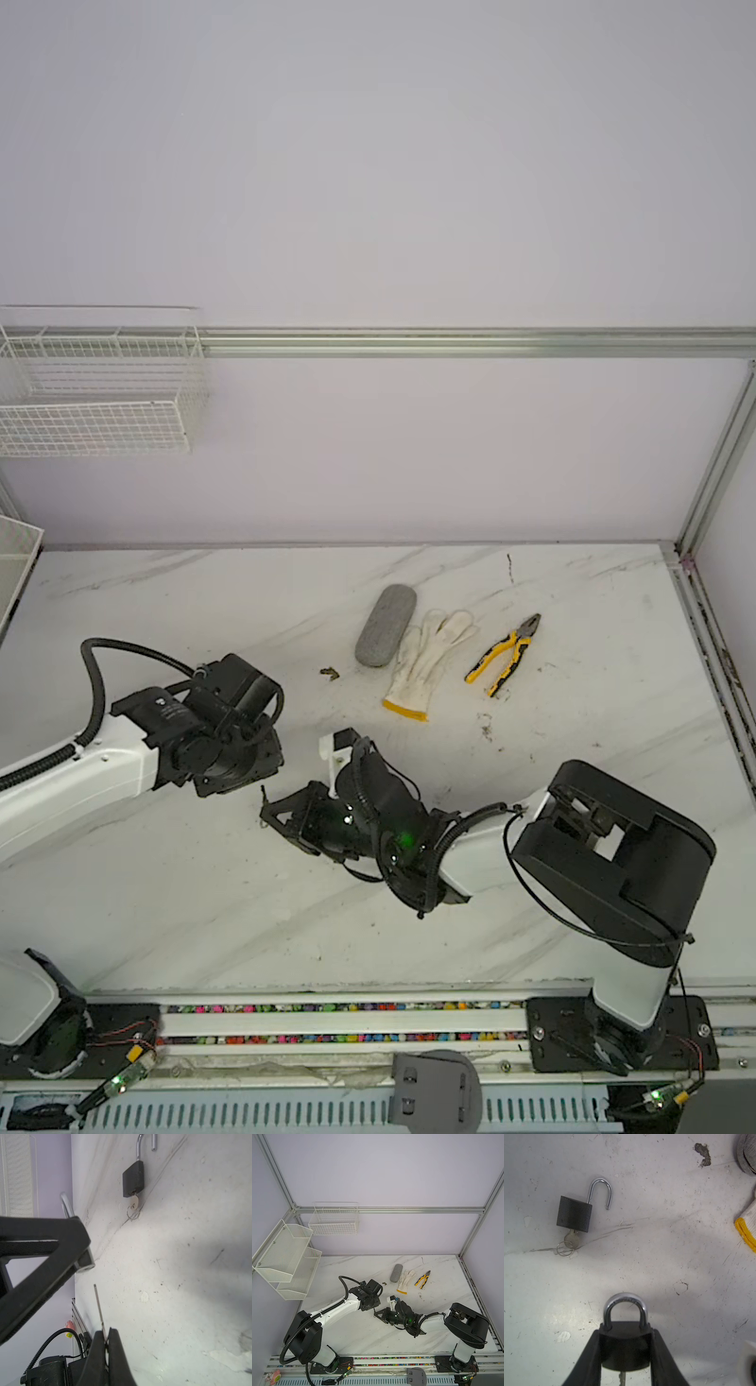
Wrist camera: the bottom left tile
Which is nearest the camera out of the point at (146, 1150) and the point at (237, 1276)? the point at (237, 1276)
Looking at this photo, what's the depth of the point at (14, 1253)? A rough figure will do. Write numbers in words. nine centimetres
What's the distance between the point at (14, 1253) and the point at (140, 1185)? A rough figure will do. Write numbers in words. fourteen centimetres
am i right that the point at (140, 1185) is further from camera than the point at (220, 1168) yes
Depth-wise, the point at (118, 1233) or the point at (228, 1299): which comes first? the point at (228, 1299)
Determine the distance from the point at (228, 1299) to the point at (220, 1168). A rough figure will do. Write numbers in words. eight centimetres
